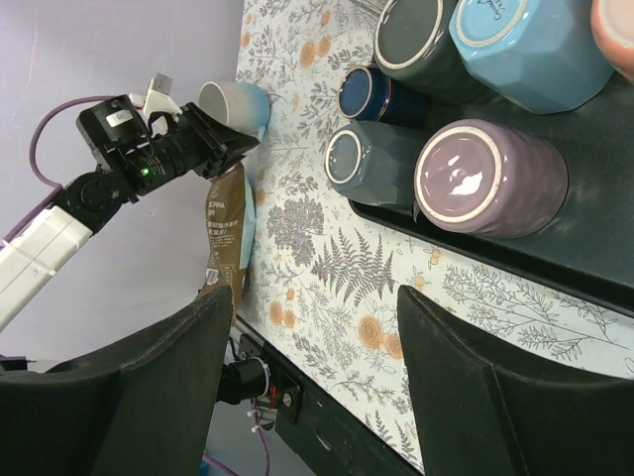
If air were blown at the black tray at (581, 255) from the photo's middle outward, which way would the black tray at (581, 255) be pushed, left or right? right
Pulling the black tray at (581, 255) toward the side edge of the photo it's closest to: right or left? right
